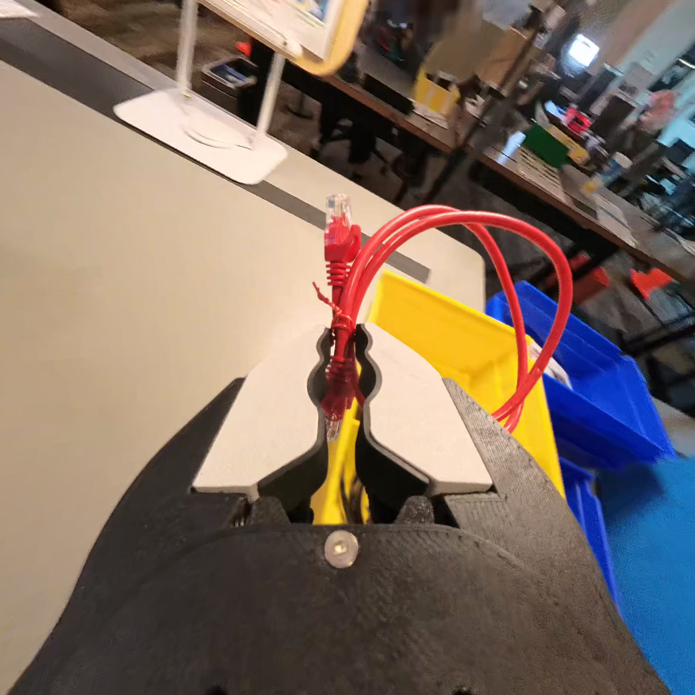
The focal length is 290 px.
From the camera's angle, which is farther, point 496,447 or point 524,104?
point 524,104

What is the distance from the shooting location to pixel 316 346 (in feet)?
0.366

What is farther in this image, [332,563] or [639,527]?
[639,527]

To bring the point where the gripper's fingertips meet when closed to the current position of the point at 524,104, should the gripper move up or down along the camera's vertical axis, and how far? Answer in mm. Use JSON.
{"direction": "up", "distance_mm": 1356}

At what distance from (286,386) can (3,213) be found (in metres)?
0.436

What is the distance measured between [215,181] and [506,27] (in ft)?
5.442

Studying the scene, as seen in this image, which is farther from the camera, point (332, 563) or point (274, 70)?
point (274, 70)

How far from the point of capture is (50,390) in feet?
0.819

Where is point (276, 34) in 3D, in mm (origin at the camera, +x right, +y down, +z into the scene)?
(-96, -426, 397)

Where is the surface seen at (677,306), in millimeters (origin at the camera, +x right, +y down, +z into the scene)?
(4091, -514, 3615)

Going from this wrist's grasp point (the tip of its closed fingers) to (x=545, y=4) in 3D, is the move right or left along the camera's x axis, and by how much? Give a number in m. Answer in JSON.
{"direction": "right", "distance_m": 0.820}

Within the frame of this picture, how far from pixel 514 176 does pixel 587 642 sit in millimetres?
1810

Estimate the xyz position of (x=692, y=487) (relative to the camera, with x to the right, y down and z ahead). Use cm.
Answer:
(52.9, 21.5, 44.8)

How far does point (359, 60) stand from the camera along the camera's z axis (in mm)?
1426

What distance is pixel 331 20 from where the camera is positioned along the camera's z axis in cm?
38.5

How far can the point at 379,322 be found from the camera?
15.39 inches

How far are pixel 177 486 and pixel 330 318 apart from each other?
346 mm

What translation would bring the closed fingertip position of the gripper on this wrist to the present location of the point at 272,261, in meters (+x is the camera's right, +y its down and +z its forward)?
(-0.105, -0.114, 0.269)

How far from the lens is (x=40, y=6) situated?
50.5 centimetres

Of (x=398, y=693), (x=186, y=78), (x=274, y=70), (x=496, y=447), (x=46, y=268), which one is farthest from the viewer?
(x=186, y=78)

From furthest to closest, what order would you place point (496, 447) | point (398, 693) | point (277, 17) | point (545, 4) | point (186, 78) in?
point (545, 4), point (186, 78), point (277, 17), point (496, 447), point (398, 693)

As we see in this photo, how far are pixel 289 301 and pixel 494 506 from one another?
359mm

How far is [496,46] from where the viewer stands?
52.55 inches

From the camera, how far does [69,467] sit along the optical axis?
0.755ft

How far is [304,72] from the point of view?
1392 mm

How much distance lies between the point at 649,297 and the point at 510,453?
4905 mm

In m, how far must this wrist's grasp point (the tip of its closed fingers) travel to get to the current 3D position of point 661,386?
2.266
